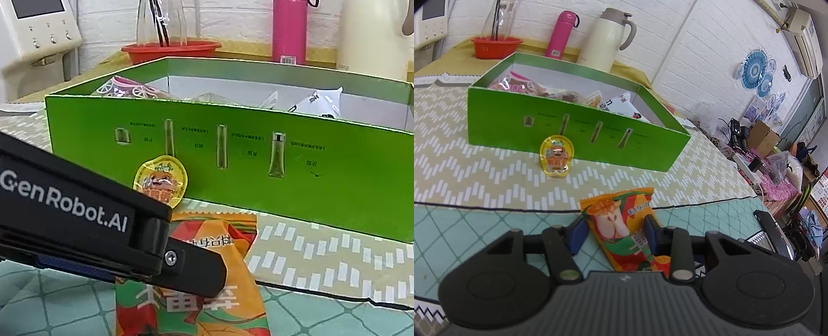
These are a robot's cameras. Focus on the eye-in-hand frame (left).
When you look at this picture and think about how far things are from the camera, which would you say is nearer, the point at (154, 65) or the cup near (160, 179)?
It's the cup near (160, 179).
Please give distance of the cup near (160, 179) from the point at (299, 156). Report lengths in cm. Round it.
They're about 9 centimeters apart.
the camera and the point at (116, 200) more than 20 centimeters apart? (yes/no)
No
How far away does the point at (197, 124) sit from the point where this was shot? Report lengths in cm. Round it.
That's 27 centimeters.
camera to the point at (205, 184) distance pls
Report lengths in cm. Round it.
That's 28 centimeters.
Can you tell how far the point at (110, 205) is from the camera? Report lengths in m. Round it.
Looks like 0.09 meters.
